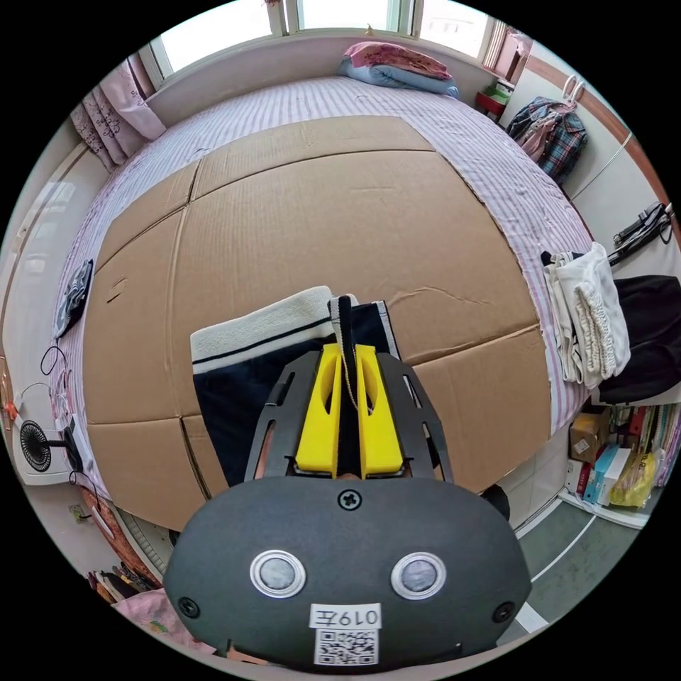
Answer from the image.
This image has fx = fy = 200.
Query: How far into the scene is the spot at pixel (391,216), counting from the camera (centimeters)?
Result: About 42.2 centimeters.
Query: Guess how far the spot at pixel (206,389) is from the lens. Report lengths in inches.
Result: Roughly 13.0 inches from the viewpoint.
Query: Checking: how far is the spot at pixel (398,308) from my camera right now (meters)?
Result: 0.384 meters.
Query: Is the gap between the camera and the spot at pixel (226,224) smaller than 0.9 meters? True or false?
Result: true
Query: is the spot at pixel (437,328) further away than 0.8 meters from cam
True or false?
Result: false
